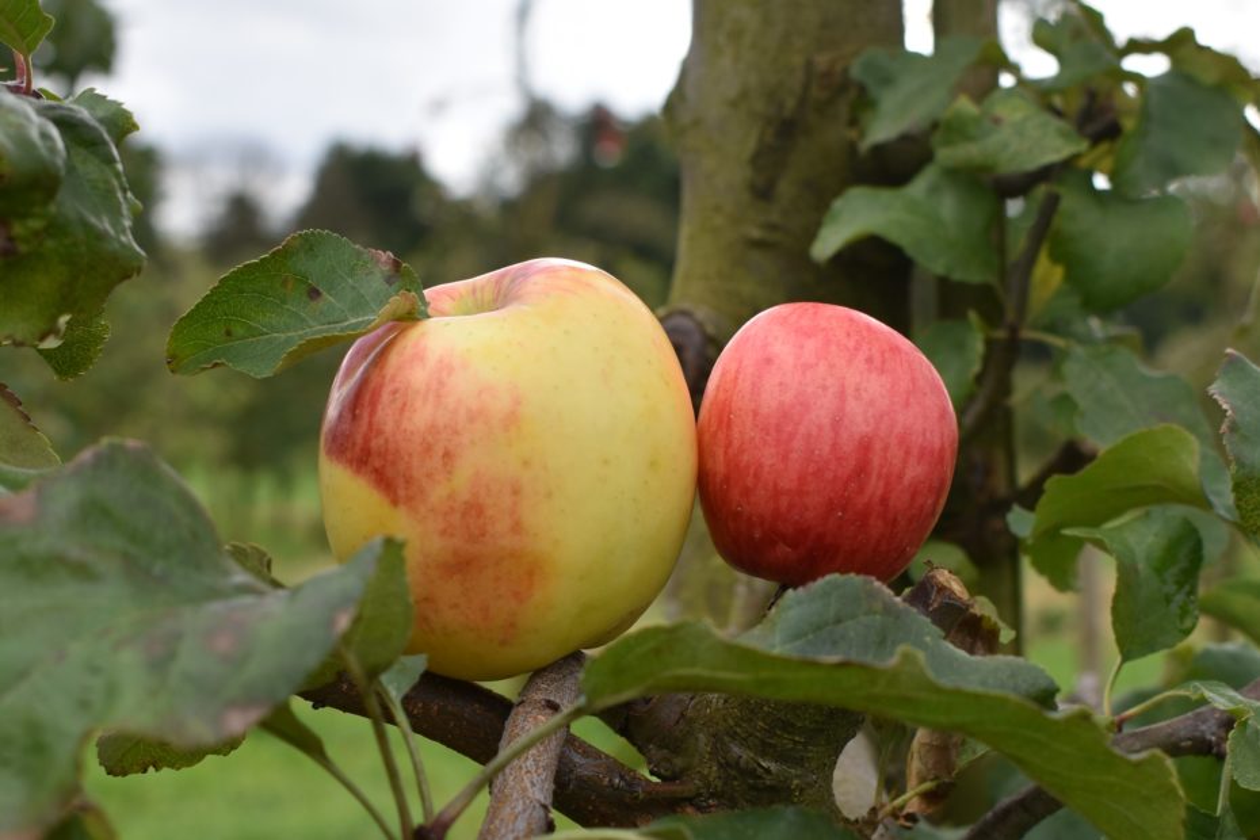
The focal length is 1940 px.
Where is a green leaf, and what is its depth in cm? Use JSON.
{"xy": [294, 306], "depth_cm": 41.9}
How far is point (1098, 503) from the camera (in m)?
0.502
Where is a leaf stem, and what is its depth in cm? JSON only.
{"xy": [409, 751], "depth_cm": 37.0}
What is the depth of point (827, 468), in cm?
41.1
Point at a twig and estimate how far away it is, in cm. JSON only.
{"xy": [484, 728], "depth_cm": 40.5}
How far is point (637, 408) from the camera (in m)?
0.406
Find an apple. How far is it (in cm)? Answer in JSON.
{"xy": [515, 462], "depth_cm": 39.3}
